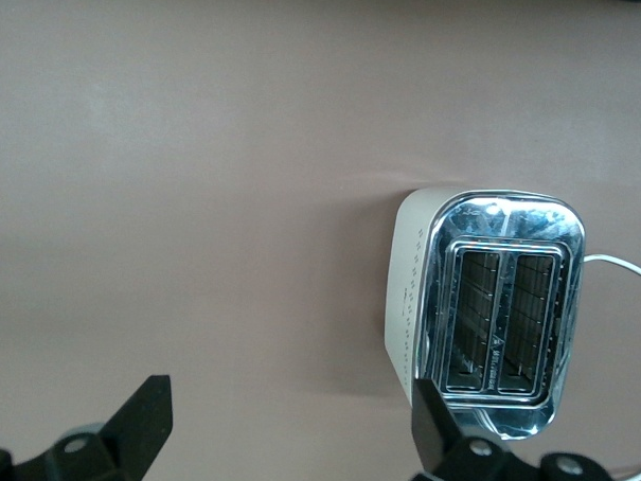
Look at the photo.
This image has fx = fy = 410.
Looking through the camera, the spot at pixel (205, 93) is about 52.2 cm away.
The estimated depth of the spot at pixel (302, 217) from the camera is 54.9 cm.
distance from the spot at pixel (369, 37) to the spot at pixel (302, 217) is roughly 24.6 cm
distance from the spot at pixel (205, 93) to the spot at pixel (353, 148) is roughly 20.3 cm
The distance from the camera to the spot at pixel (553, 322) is 39.0 cm.
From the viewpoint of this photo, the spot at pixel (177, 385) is 58.0 cm away.
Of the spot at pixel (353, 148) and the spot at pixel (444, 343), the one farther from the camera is the spot at pixel (353, 148).
